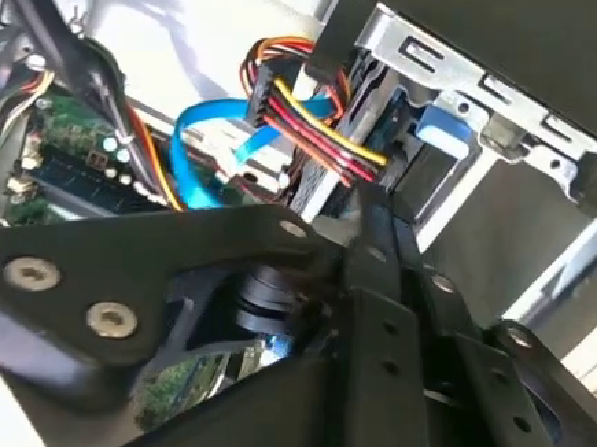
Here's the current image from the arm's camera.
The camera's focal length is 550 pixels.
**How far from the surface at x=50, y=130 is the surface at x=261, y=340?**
0.277 metres

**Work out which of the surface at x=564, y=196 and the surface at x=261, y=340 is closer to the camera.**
the surface at x=261, y=340

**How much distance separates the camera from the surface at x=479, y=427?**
0.084 metres

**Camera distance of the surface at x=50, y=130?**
0.338 metres

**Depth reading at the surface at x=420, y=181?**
0.183 metres

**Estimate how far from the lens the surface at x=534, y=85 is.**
0.141 metres

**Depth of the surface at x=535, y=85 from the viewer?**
0.141 metres

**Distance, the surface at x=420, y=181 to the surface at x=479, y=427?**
0.110 metres

